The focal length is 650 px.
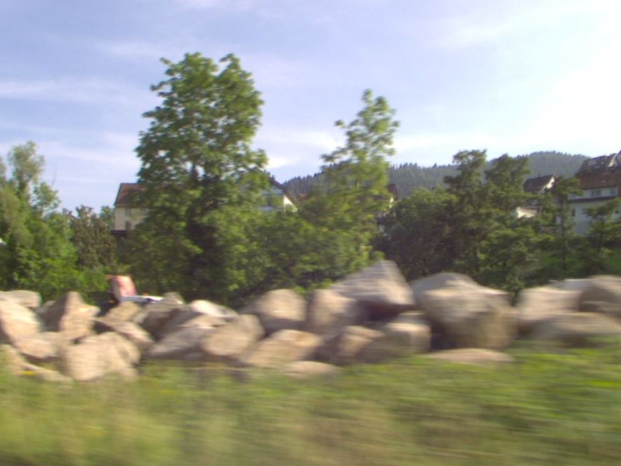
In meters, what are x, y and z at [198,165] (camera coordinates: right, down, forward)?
(-5.66, -3.22, 32.99)

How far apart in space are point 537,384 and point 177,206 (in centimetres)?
2560

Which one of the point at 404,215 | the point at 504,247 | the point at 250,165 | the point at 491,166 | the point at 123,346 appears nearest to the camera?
the point at 123,346

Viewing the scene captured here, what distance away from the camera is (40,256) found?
4044 cm

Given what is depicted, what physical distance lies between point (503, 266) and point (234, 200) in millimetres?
43832

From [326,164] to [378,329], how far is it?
64.4ft

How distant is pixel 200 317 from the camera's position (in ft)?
35.2

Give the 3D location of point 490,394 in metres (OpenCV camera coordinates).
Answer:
(1.51, 1.29, 5.29)

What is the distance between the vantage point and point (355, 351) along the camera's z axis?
27.2 ft

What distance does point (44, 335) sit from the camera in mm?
11811

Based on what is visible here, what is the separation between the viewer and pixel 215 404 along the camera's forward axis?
19.1 feet

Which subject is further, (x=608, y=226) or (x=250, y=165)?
(x=608, y=226)

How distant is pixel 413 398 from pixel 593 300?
144 inches

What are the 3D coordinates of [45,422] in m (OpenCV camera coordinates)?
(-2.53, 1.74, 6.02)

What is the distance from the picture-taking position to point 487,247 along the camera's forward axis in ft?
215

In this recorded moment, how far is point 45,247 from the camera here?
39721 millimetres

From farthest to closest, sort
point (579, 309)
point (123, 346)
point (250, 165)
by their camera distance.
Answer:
point (250, 165) > point (123, 346) > point (579, 309)

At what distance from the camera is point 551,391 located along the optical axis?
501 centimetres

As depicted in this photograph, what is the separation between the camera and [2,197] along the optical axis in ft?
118

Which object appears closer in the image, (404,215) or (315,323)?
(315,323)

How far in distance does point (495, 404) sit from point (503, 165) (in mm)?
66700

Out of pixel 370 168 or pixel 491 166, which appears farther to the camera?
pixel 491 166

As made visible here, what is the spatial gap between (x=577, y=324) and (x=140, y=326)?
307 inches
